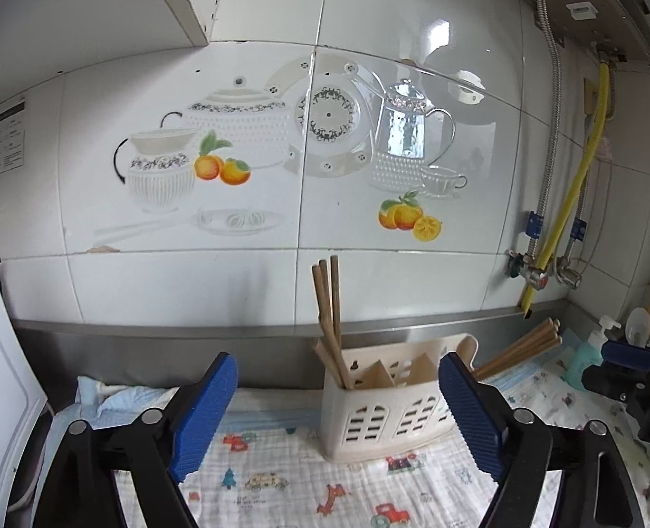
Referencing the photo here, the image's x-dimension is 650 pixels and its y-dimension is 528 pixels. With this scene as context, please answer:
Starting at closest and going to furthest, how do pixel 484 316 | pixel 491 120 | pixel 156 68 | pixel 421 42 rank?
pixel 156 68
pixel 421 42
pixel 491 120
pixel 484 316

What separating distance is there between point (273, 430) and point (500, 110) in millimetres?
564

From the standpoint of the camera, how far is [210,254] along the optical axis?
33.6cm

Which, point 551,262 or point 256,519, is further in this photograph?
point 551,262

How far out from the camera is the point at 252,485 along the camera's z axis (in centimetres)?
25.8

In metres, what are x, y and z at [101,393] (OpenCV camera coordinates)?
(-0.340, 0.188, 0.312)

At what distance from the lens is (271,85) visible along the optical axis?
27.9cm

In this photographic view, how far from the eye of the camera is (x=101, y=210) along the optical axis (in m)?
0.280

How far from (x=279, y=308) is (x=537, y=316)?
20.58 inches

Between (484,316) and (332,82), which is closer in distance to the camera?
(332,82)

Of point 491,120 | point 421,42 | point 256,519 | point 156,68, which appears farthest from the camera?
point 491,120

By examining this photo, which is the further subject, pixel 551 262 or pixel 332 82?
pixel 551 262

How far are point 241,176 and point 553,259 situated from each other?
560 millimetres

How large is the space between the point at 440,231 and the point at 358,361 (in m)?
0.217

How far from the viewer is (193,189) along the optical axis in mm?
303

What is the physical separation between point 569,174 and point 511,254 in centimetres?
23.3

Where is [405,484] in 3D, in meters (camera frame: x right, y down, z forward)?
(0.094, 0.266, 0.270)

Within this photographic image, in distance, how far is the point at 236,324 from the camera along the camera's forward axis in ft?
1.240

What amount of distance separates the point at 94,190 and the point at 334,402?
0.371 m

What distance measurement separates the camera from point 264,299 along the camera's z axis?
37.4 cm

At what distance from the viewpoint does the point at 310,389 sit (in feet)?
1.338

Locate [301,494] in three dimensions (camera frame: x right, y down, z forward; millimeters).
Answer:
(-30, 259, 256)

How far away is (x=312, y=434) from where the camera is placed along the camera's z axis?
343 mm
